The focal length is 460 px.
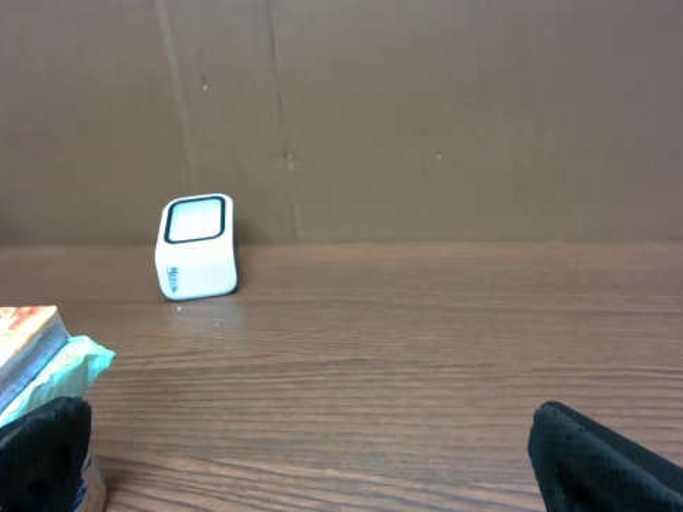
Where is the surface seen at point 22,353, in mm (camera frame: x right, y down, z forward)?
(-169, 51, 231)

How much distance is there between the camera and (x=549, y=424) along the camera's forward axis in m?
0.090

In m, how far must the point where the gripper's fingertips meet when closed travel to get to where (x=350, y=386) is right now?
0.295

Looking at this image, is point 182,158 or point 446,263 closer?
point 446,263

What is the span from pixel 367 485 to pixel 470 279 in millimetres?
292

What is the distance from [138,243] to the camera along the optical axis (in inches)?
27.88

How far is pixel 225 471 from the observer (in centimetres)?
30.9

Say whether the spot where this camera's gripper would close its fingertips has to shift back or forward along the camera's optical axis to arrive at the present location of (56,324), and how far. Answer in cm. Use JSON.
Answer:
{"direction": "forward", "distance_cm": 16.1}

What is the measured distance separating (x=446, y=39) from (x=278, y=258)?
0.333m

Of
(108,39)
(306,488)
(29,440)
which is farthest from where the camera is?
(108,39)

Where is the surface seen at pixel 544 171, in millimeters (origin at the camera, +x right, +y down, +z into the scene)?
(243, -102, 569)

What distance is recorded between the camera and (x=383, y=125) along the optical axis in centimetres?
57.6

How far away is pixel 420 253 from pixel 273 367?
10.67 inches

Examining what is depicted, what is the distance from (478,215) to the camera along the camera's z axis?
1.986 feet

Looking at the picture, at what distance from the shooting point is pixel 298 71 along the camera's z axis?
0.563m

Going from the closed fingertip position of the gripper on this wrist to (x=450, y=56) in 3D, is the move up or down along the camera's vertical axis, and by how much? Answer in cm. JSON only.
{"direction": "up", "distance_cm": 26.2}

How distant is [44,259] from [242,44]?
443 mm

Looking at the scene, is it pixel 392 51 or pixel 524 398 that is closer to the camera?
pixel 524 398

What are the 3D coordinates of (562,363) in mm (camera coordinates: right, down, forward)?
(181, 88, 390)

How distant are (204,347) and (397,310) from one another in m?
0.197

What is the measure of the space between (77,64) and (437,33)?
1.557 ft

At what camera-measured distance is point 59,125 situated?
2.123ft

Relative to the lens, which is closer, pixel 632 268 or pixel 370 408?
pixel 370 408

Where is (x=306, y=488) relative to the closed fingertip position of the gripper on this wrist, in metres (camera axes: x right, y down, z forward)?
(-0.016, 0.115, 0.200)

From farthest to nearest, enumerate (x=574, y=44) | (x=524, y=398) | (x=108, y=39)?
(x=108, y=39) → (x=574, y=44) → (x=524, y=398)

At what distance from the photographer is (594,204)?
57.6 cm

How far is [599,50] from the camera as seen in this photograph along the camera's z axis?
0.506 m
